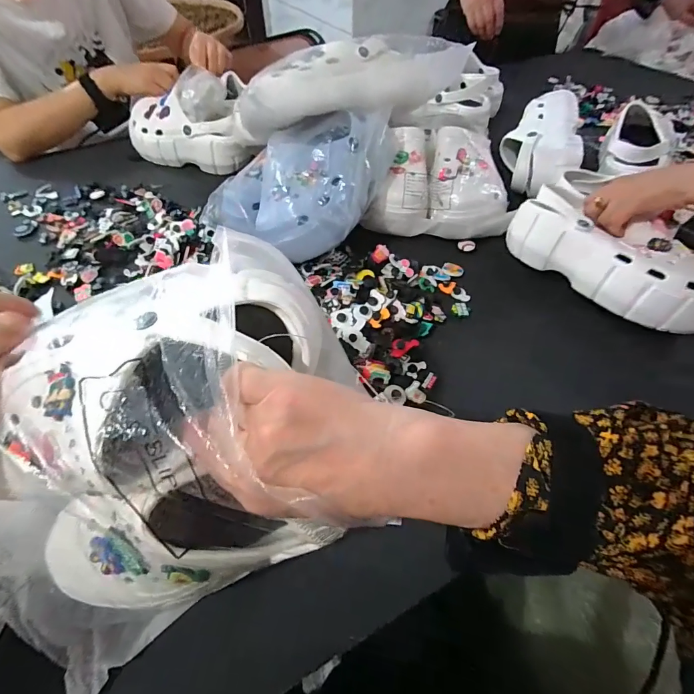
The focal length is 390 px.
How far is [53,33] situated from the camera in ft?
2.657

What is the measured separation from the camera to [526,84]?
1192mm

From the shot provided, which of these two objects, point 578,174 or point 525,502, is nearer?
point 525,502

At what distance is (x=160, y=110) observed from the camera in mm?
721

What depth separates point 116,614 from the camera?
31.1 centimetres

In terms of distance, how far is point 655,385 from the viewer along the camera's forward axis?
1.491 feet

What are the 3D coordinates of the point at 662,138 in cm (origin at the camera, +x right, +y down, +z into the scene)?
(52.7, -34.9, 65.5)

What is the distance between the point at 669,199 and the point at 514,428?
447 mm

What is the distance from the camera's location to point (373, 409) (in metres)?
0.194

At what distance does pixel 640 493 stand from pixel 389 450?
11.3 centimetres

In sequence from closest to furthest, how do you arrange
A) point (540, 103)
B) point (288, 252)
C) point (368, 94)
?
point (288, 252)
point (368, 94)
point (540, 103)

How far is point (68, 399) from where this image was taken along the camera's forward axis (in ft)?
0.731

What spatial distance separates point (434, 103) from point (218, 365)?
0.839 meters

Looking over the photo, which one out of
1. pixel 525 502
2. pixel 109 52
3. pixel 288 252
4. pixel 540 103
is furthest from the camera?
pixel 109 52

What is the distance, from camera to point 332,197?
512 mm

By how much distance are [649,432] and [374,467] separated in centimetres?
13.5

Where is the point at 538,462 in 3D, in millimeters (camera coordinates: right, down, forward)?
(88, 53, 180)

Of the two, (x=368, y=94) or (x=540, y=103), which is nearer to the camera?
(x=368, y=94)

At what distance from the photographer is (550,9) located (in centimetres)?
110.8

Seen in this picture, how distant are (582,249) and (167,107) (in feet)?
2.402

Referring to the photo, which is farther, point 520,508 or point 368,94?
point 368,94

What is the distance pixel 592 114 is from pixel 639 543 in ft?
3.622

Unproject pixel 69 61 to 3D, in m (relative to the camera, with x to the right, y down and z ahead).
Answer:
(-0.602, -0.621, 0.851)
